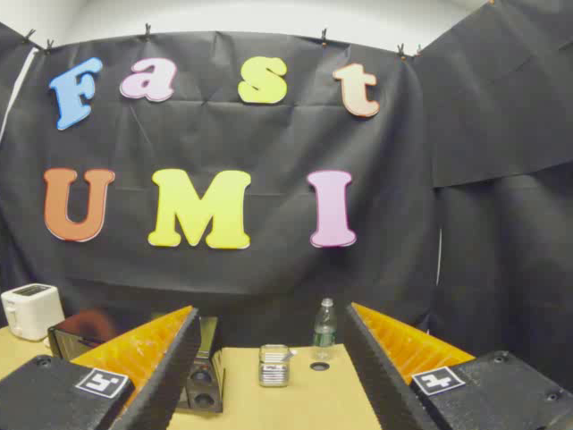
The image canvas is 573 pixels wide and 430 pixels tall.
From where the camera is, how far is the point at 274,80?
3.423 ft

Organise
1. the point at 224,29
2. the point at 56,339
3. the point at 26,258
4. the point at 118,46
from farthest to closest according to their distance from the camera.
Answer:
1. the point at 224,29
2. the point at 118,46
3. the point at 26,258
4. the point at 56,339

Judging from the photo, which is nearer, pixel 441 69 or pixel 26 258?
pixel 26 258

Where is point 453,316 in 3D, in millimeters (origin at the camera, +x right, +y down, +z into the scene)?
(638, 445, 892)

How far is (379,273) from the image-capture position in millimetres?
1022

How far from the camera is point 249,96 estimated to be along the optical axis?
102.3 centimetres

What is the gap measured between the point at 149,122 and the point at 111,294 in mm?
745

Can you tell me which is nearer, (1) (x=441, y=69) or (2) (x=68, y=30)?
(1) (x=441, y=69)

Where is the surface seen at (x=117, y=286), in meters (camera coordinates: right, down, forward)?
(-0.592, 0.298, 0.862)

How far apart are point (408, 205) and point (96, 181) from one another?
118.8cm

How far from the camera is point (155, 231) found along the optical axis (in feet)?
3.014

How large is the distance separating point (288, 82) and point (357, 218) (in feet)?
2.206

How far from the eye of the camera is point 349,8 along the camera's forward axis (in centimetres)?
134.5

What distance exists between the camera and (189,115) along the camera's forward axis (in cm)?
97.9

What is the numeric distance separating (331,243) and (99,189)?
86.8 cm

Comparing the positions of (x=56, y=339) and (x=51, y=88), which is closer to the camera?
(x=56, y=339)

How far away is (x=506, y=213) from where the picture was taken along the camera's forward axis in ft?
2.328

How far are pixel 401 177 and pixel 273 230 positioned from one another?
1.830ft

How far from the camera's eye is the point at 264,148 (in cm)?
102.2

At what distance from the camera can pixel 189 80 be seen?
989 millimetres

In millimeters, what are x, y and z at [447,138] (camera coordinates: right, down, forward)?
(647, -334, 975)

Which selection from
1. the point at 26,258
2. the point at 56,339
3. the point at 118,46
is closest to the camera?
the point at 56,339

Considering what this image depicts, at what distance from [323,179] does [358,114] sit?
1.147ft
